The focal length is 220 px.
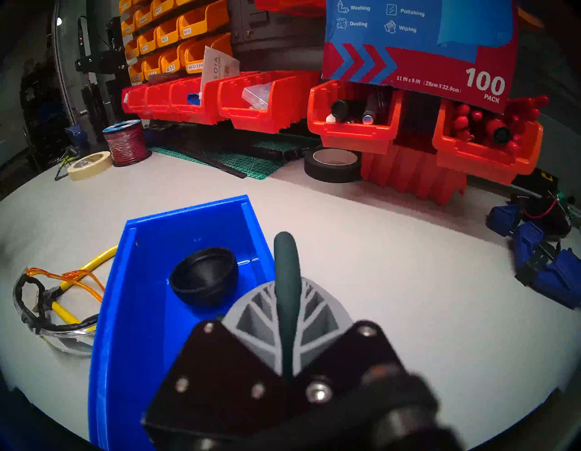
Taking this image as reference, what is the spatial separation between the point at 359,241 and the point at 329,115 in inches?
6.22

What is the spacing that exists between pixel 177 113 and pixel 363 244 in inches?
16.12

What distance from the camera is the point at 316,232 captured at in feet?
0.875

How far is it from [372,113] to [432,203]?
6.69 inches

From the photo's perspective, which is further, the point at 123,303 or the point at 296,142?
the point at 296,142

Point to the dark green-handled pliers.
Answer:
(284, 252)

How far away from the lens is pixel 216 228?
0.664ft

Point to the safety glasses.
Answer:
[48, 314]

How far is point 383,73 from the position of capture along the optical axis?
18.9cm

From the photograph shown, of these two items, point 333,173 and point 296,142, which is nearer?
point 333,173

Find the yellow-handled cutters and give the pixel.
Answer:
(66,315)

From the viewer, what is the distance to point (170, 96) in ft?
1.230

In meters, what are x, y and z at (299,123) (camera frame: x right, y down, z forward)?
(0.033, -0.253, 0.545)

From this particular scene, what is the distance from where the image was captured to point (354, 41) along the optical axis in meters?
0.183

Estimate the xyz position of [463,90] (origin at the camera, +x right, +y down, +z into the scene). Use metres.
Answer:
(0.156, -0.117, 0.161)

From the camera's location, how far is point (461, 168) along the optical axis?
20.6 cm

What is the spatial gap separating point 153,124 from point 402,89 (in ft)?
2.510

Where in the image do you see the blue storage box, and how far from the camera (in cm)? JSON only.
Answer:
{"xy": [134, 314], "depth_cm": 13.8}

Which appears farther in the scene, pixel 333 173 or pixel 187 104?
pixel 187 104

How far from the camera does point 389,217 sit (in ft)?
0.939

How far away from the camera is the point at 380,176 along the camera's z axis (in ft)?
1.113
